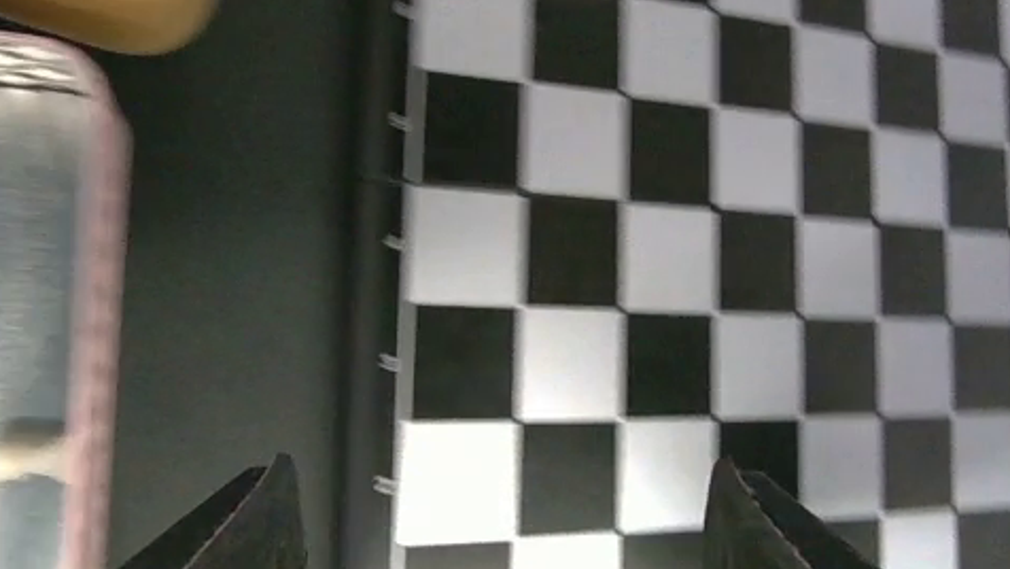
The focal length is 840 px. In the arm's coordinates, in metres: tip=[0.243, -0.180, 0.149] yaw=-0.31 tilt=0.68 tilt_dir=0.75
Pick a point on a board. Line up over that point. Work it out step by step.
Board: at (726, 130)
Going straight down, the gripper lands at: (321, 414)
Gap right in the image ~ 0.120 m
Gap up in the image ~ 0.085 m
Image right, in the arm's axes = (cos(yaw), sin(yaw)) = (cos(-0.31), sin(-0.31)) = (0.952, -0.305)
Image up, in the arm's axes = (-sin(yaw), cos(yaw)) = (0.305, 0.952)
Move = gap right * image right + gap up * image up = 0.120 * (0.952, -0.305) + 0.085 * (0.305, 0.952) = (0.140, 0.044) m
New position = tip + move = (0.243, -0.180) + (0.140, 0.044) = (0.383, -0.136) m
Distance to move = sqrt(0.140**2 + 0.044**2) = 0.147 m
Lined up before the move (within 0.02 m)? 0.147 >= 0.02, so no
